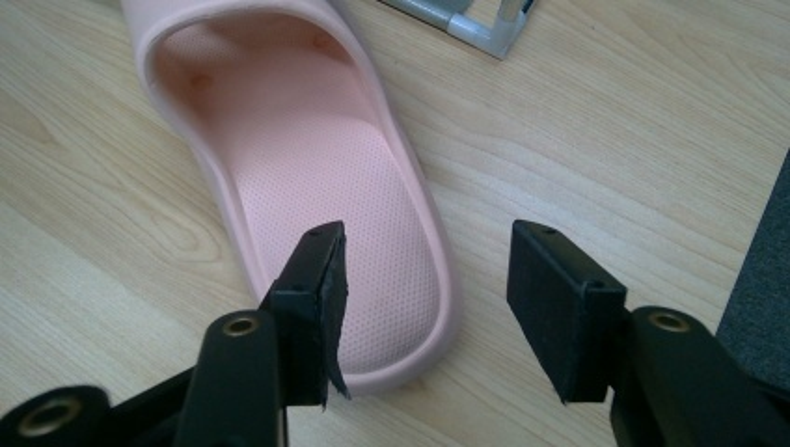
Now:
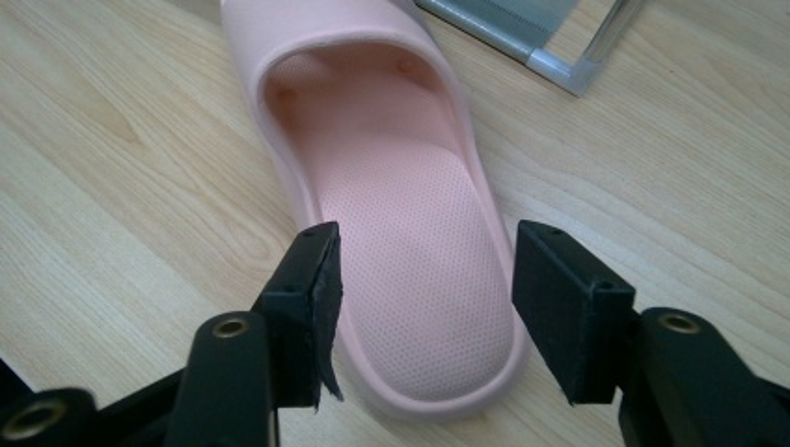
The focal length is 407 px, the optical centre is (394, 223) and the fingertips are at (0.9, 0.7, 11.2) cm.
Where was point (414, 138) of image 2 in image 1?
[331, 113]
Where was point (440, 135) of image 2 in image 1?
[357, 107]
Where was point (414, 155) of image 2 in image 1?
[331, 129]
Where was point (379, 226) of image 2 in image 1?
[298, 203]
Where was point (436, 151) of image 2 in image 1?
[354, 124]
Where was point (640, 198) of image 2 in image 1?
[567, 155]
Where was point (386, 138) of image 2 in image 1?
[302, 115]
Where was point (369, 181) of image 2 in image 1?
[287, 159]
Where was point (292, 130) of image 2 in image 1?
[203, 113]
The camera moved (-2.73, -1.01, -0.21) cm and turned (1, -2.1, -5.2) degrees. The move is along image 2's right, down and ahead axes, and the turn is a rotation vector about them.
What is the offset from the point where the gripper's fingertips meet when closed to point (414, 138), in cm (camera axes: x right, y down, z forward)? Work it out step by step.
In image 1: (331, 113)
Lens distortion: small
Corrected for the turn = (331, 113) rotated by (-1, 2.1, 5.2) degrees = (356, 117)
Disparity in x = 356 − 414 = -58 px
Pixels from centre = 356 − 394 = -38 px
Depth = (focal length × move right − pixels from centre × move ahead) ÷ disparity = (407 × (-2.73) − (-38) × (-0.21)) ÷ (-58) = (-1111.11 − 7.98) ÷ (-58) = -1119.09 ÷ (-58) = 19.3 cm
Right of the camera = (x − centre x) × depth ÷ focal length = (414 − 394) × 19.3 ÷ 407 = 0.9 cm
Down from the camera = (y − centre y) × depth ÷ focal length = (138 − 223) × 19.3 ÷ 407 = -4.0 cm
From the fingertips = (right, down, depth) − fingertips = (0.9, -4.0, 19.3) − (0.9, 0.7, 11.2) = (0.0, -4.7, 8.1) cm
Would the fingertips close on that exact spot? no
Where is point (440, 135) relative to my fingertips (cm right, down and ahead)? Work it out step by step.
In image 1: (357, 107)
Lens distortion: small
Corrected for the turn = (357, 107) rotated by (-1, 2.1, 5.2) degrees = (382, 113)
Disparity in x = 382 − 440 = -58 px
Pixels from centre = 382 − 394 = -12 px
Depth = (focal length × move right − pixels from centre × move ahead) ÷ disparity = (407 × (-2.73) − (-12) × (-0.21)) ÷ (-58) = (-1111.11 − 2.52) ÷ (-58) = -1113.63 ÷ (-58) = 19.2 cm
Right of the camera = (x − centre x) × depth ÷ focal length = (440 − 394) × 19.2 ÷ 407 = 2.2 cm
Down from the camera = (y − centre y) × depth ÷ focal length = (135 − 223) × 19.2 ÷ 407 = -4.2 cm
From the fingertips = (right, down, depth) − fingertips = (2.2, -4.2, 19.2) − (0.9, 0.7, 11.2) = (1.3, -4.9, 8.0) cm
Would the fingertips close on that exact spot? no
